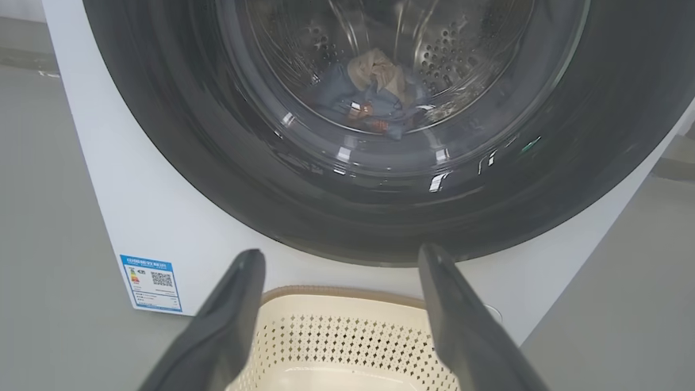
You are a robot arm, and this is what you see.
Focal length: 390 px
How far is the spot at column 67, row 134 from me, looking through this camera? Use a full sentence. The camera sees the spot at column 67, row 134 at a depth of 86.1 cm.
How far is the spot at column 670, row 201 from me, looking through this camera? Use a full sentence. The camera sees the spot at column 670, row 201 at a depth of 102.2 cm.
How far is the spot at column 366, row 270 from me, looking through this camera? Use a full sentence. The camera sees the spot at column 366, row 270 at a depth of 47.3 cm.
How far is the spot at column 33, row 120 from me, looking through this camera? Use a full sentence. The camera sees the spot at column 33, row 120 at a depth of 87.8 cm.
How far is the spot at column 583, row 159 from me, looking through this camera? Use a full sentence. The camera sees the spot at column 583, row 159 at a depth of 31.9 cm.
